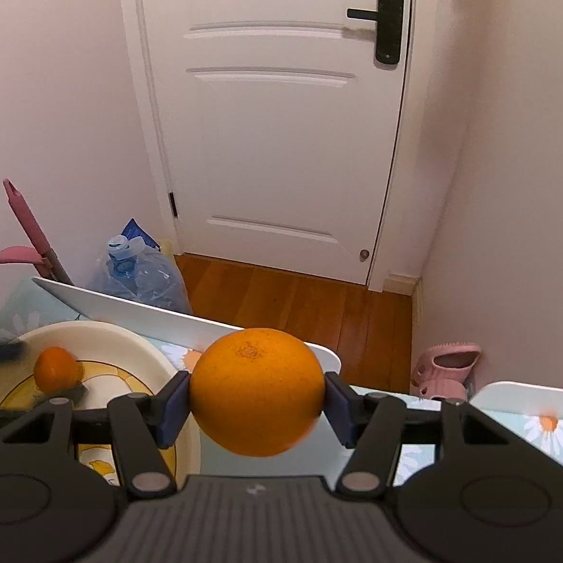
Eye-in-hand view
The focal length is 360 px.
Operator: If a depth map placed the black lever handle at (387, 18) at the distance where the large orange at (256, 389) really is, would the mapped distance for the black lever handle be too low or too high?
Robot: too low
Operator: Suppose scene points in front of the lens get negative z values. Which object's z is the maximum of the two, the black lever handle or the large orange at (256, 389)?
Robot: the large orange
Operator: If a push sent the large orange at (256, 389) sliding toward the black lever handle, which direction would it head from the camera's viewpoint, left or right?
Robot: right
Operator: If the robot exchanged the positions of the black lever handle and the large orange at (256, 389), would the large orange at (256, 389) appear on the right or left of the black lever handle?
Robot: right
